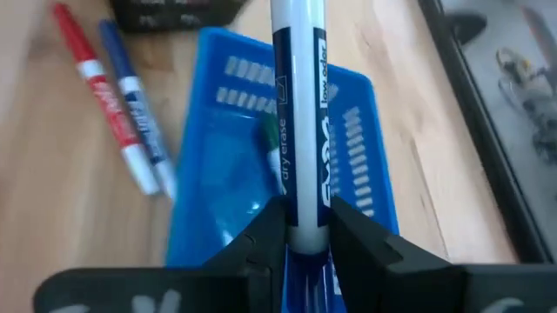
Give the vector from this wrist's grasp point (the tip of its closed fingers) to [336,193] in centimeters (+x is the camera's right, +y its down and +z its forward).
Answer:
(2.8, 0.5, 8.4)

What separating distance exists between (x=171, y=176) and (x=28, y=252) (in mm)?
72

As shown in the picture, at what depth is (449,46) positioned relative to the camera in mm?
352

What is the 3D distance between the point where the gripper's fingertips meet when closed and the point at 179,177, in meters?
0.057

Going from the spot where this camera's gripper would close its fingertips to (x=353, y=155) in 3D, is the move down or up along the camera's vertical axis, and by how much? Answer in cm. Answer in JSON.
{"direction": "up", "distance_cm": 2.1}

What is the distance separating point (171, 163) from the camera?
17.1cm

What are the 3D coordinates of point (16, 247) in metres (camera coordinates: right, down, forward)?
(-0.122, 0.041, 0.129)

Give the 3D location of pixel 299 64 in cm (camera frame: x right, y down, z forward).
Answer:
(0.6, -2.8, 8.4)

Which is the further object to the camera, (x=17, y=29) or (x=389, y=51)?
(x=389, y=51)

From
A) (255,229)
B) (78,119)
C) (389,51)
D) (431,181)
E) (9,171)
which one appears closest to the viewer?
(255,229)

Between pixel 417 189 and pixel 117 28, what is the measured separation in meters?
0.266

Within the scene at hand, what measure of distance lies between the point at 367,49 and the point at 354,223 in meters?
0.271

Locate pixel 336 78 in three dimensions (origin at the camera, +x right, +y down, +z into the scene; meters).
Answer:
(0.036, -0.051, 0.181)

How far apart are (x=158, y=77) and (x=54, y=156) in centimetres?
7.8

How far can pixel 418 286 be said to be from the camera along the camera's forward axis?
4.7 cm

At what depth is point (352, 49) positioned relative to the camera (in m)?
0.291

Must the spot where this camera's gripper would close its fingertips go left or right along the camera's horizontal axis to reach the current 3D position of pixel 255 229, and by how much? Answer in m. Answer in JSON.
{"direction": "left", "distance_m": 0.017}

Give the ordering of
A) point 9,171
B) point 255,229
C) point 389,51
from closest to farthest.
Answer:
point 255,229
point 9,171
point 389,51

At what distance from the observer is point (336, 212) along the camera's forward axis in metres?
0.090

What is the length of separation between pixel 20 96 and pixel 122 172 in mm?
68

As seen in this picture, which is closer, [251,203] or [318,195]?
[318,195]

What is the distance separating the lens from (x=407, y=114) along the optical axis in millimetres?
286

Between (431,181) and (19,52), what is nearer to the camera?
(19,52)

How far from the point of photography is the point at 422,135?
11.12 inches

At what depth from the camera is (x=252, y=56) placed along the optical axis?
0.540 feet

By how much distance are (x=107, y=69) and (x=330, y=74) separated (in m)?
0.142

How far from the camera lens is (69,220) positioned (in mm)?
141
